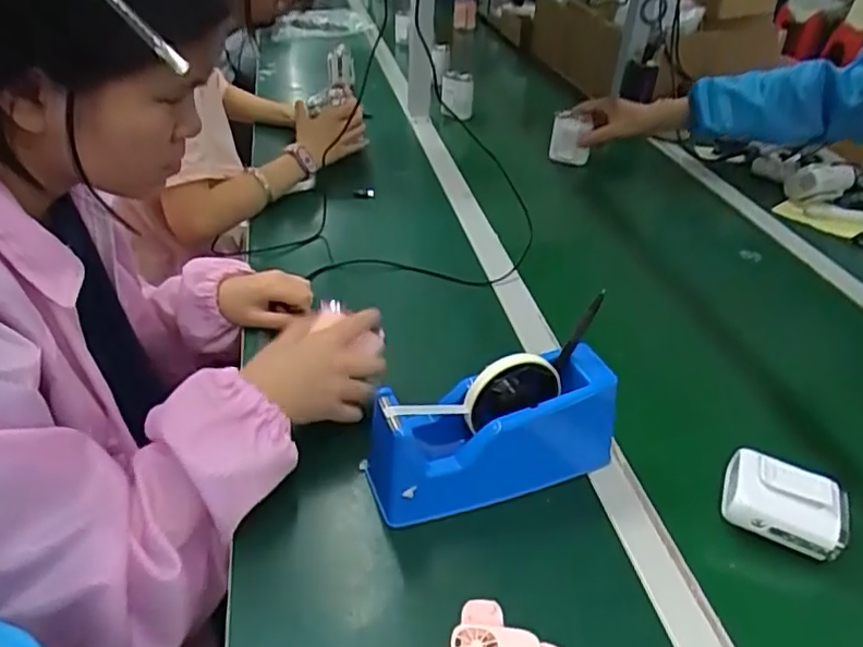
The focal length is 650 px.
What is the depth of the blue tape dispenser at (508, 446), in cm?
53.5
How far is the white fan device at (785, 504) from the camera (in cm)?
51.3
